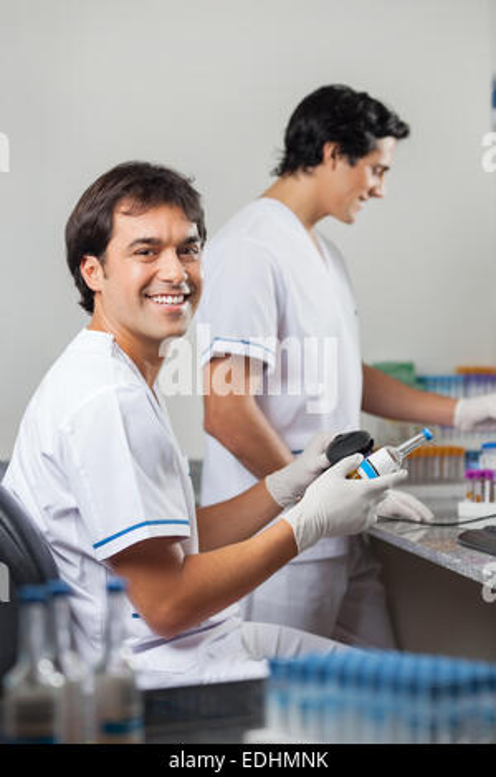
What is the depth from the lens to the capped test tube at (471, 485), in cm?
208.0
